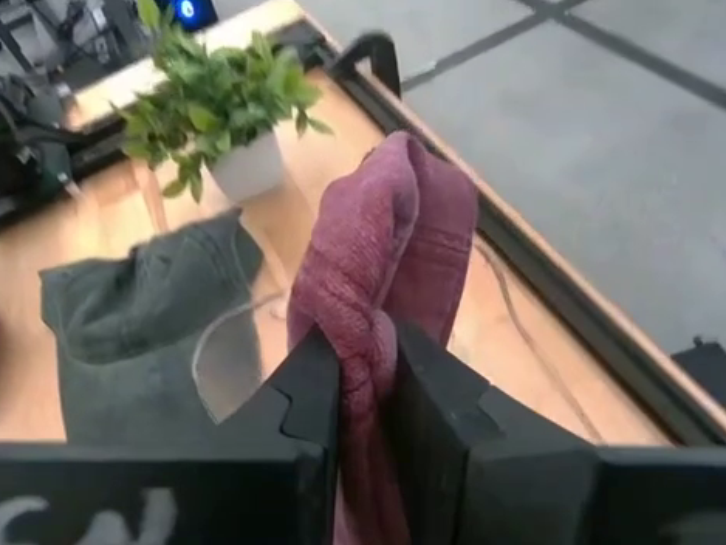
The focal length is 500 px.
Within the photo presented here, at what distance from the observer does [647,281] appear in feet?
4.20

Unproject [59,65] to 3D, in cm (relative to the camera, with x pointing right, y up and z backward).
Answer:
(-138.3, 94.3, -214.2)

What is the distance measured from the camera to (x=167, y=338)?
35.1 centimetres

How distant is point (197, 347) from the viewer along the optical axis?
35.1cm

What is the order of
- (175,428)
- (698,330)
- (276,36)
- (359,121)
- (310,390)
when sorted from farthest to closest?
(698,330) > (276,36) > (359,121) > (175,428) > (310,390)

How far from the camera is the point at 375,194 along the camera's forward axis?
10.3cm

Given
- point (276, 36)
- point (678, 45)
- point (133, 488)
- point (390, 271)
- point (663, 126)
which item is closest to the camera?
point (133, 488)

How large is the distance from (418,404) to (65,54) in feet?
8.97

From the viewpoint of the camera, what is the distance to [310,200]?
1.533ft

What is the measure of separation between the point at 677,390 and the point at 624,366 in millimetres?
29

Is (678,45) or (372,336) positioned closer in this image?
(372,336)

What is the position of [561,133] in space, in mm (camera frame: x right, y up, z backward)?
(608, 430, -1620)

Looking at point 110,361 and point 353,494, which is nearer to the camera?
point 353,494

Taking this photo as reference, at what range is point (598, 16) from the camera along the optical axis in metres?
1.97

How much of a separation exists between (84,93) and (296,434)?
0.75 meters

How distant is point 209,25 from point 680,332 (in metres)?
2.48

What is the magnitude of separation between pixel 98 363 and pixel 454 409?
0.35 m

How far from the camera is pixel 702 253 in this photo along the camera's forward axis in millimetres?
1301

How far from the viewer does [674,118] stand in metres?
1.58

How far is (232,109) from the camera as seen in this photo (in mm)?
389

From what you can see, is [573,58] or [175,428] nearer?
[175,428]

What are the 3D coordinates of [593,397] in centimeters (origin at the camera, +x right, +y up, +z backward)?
(14.3, -7.8, -32.8)

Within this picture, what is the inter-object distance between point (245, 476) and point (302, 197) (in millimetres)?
447
